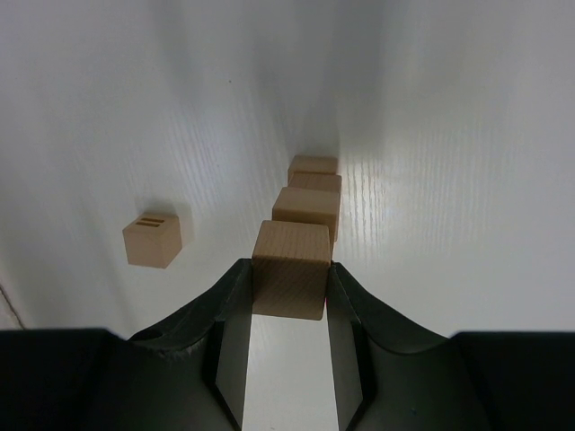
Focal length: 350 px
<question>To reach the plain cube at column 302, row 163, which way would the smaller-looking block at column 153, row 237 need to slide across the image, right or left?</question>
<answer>right</answer>
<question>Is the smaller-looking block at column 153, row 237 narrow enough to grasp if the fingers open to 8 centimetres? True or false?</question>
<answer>True</answer>
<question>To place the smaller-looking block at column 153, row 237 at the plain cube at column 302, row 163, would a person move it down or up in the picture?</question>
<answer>up</answer>
